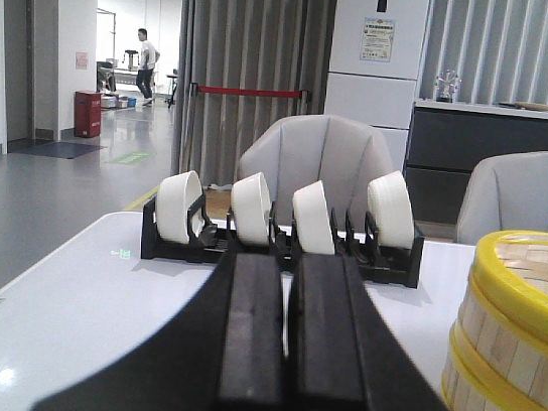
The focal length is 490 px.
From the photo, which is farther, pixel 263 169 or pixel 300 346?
pixel 263 169

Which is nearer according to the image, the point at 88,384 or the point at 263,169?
the point at 88,384

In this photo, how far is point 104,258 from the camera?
709 millimetres

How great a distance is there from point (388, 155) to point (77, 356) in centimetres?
115.7

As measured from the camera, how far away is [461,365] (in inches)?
16.29

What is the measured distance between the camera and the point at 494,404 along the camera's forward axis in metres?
0.38

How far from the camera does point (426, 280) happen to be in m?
0.74

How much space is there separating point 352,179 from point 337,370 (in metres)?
1.45

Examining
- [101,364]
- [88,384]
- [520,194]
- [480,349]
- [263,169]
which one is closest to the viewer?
[88,384]

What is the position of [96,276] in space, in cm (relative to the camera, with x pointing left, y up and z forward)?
(22.9, -9.1, 65.3)

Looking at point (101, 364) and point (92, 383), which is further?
point (101, 364)

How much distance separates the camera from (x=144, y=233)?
2.341 feet

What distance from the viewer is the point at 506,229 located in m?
1.05

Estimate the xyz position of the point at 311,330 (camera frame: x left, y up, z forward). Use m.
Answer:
(-0.006, -0.021, 0.085)

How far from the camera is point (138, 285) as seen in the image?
0.64 metres

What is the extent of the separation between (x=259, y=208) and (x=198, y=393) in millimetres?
636

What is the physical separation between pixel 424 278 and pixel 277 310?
70.2 centimetres

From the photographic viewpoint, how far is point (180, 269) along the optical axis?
0.70 metres

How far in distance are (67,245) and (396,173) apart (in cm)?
49.4

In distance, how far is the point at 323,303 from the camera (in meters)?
0.09

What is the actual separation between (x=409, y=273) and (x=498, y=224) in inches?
17.32

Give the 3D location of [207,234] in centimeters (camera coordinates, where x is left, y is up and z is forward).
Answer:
(10.3, -4.4, 76.8)

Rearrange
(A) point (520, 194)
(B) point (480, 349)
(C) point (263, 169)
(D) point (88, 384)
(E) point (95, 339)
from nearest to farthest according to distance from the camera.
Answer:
(D) point (88, 384) < (B) point (480, 349) < (E) point (95, 339) < (A) point (520, 194) < (C) point (263, 169)
